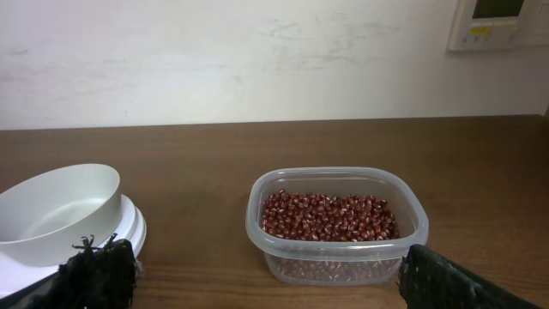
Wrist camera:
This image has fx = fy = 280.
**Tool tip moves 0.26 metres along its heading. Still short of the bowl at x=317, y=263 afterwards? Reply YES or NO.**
NO.

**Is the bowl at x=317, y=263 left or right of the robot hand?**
Looks like right.

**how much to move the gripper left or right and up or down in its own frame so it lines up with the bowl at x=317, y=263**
Shift 0.038 metres to the right and 0.110 metres down.

